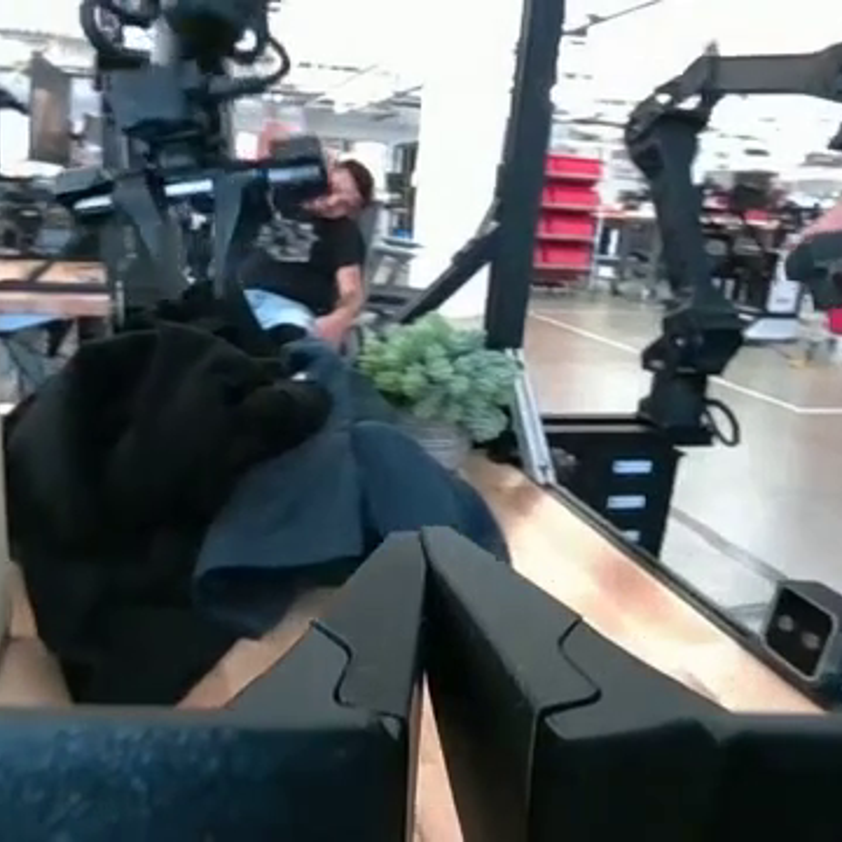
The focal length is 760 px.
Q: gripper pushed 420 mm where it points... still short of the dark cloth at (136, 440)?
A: no
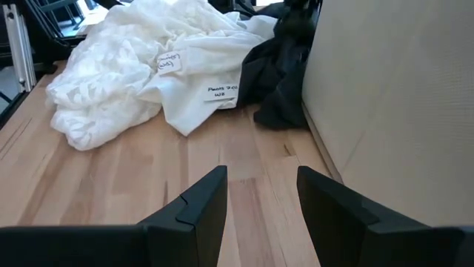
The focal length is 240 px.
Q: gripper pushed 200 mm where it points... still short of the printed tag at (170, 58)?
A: yes
